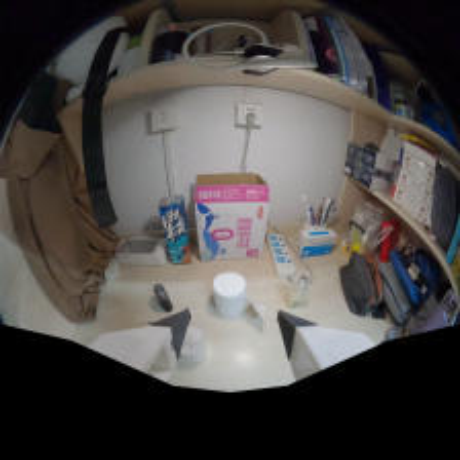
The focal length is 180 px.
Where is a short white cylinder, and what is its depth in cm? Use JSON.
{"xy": [228, 290], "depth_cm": 40.5}
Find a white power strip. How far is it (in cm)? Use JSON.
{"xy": [284, 267], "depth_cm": 56.4}
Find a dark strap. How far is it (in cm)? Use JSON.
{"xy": [101, 196], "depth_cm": 29.7}
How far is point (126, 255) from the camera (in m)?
0.570
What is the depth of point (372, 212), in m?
0.549
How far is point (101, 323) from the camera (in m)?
0.381
